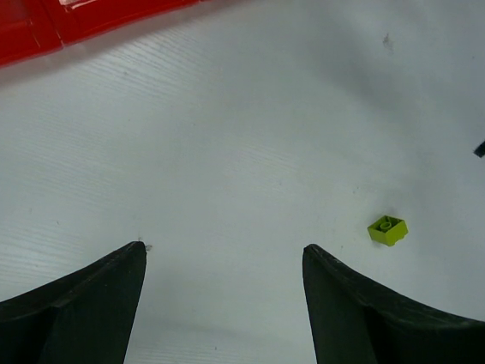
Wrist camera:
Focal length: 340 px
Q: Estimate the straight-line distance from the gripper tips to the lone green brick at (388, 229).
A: I'd put it at 318 millimetres.
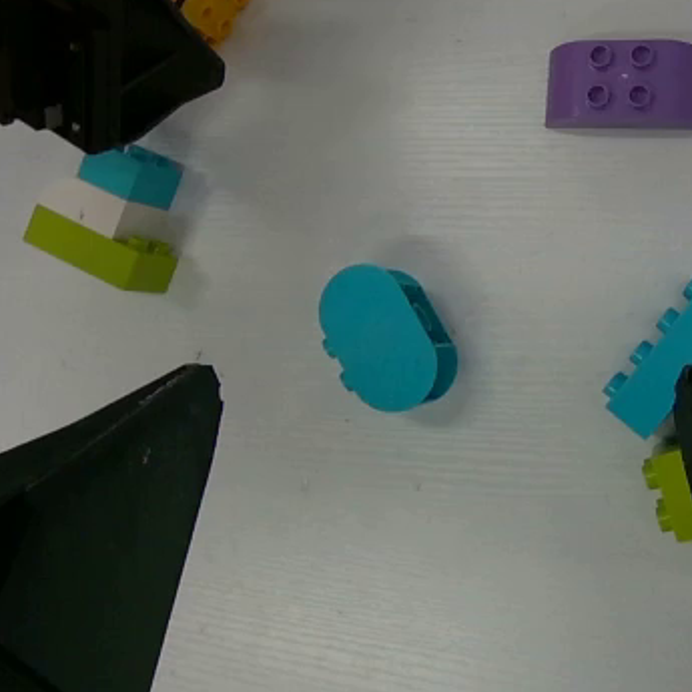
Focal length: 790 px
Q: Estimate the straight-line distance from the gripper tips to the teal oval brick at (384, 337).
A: I'd put it at 168 millimetres.
